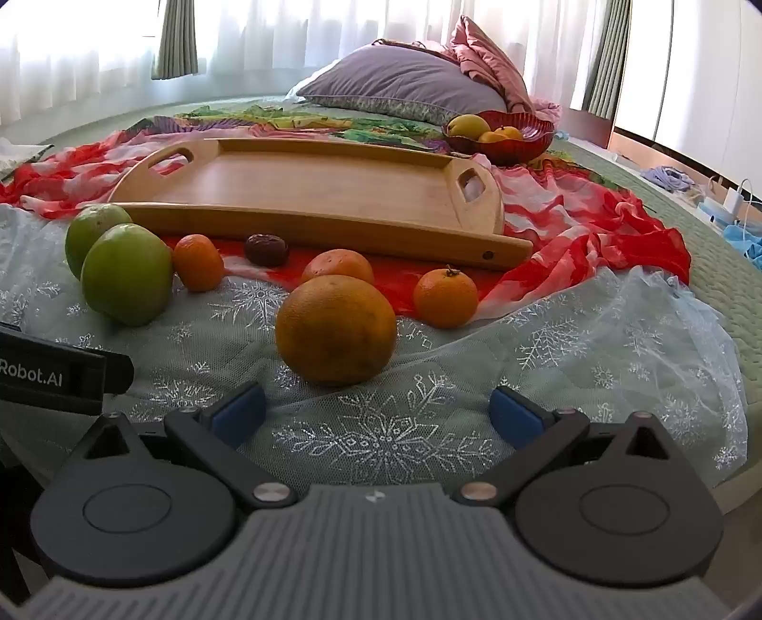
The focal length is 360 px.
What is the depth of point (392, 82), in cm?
92.0
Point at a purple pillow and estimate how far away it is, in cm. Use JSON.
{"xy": [405, 86], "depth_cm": 90.7}
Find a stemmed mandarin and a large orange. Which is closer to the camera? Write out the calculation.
Stemmed mandarin: pixel (445, 297), depth ≈ 18.6 cm
Large orange: pixel (335, 328), depth ≈ 13.3 cm
Depths: 13.3 < 18.6
Closer to the camera: large orange
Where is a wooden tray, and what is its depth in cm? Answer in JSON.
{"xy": [333, 190], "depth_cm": 32.8}
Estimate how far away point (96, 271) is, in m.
0.145
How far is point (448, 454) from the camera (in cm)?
12.8
